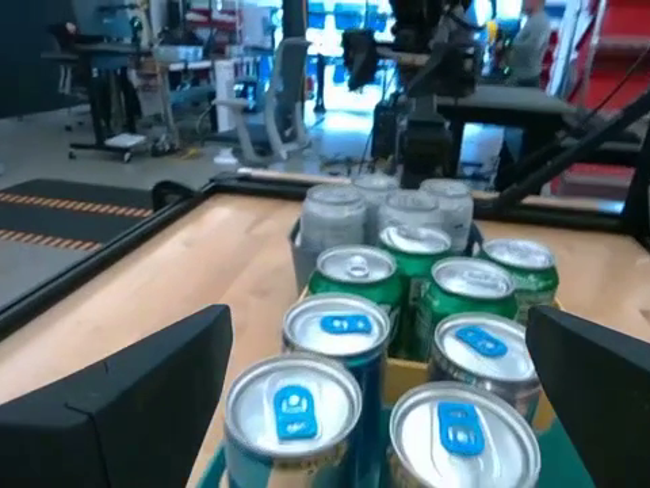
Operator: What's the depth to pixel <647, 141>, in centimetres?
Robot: The depth is 67.9 centimetres.
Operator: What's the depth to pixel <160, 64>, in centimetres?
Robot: The depth is 395.6 centimetres.
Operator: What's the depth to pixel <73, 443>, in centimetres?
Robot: The depth is 5.4 centimetres.
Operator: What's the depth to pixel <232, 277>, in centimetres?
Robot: The depth is 54.6 centimetres.
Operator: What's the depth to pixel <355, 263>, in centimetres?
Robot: The depth is 31.0 centimetres.
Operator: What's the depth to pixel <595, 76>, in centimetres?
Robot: The depth is 234.9 centimetres.
